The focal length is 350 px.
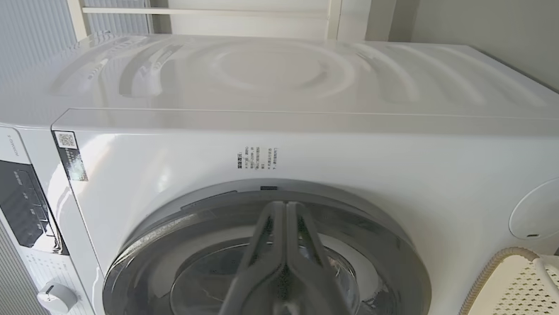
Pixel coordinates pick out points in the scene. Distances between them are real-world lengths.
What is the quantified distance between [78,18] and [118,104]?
698 millimetres

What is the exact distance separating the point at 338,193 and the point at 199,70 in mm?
270

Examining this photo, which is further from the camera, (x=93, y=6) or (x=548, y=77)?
(x=93, y=6)

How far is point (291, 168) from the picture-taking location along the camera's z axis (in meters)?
0.382

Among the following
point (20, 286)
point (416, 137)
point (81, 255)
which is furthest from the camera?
point (20, 286)

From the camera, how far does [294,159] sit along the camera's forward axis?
37.6 centimetres

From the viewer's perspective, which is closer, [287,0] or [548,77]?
[548,77]

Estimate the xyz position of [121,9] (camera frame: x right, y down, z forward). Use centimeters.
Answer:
(-44.7, -41.9, 96.6)

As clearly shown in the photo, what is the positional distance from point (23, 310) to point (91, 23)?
1.364 metres

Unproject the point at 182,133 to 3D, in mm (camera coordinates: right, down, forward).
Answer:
(-99, -24, 355)

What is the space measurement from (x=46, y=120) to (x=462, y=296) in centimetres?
59.9

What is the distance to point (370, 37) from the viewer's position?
1.030 meters

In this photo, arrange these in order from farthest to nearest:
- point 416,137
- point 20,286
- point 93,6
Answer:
1. point 20,286
2. point 93,6
3. point 416,137

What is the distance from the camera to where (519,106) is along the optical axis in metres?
0.429

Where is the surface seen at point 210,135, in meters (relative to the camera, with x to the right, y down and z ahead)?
(-0.071, -0.022, 0.358)

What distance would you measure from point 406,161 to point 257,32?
787 mm

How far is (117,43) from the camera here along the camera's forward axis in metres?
0.599

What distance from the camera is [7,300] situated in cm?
149.9

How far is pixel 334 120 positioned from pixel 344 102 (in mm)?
51

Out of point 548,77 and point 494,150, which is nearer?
point 494,150

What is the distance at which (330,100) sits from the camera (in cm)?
42.2

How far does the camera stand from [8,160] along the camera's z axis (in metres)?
0.369

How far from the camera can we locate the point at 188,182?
1.271 ft
